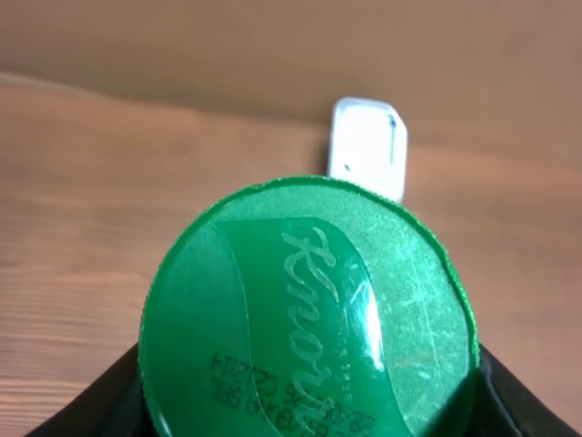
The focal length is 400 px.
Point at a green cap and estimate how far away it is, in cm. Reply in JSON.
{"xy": [308, 331], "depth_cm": 7.0}
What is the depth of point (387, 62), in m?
0.492
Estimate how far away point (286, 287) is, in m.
0.072
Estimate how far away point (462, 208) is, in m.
0.571
